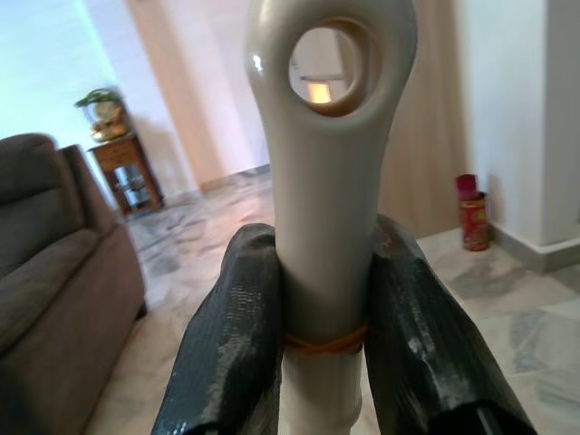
**Guess how far pixel (x=324, y=201) is from the lens. Give it in cm.**
roughly 6.5 centimetres

**What is the depth value of pixel (x=262, y=90), in cm?**
roughly 6.2 centimetres

**How far is pixel (x=285, y=343) located from pixel (x=262, y=90), in cm?**
roughly 5.1 centimetres

**Which lies at the greater depth: pixel (x=558, y=73) or pixel (x=330, y=338)?**
pixel (x=558, y=73)

**i need the depth for pixel (x=335, y=192)
Give it in cm.**
roughly 6.5 centimetres

**If I'm looking through this camera, how far away is pixel (x=285, y=343), in cm?**
roughly 7.9 centimetres

**Where along the depth axis is pixel (x=543, y=73), counting from the camera, in cm?**
roughly 102.1 centimetres

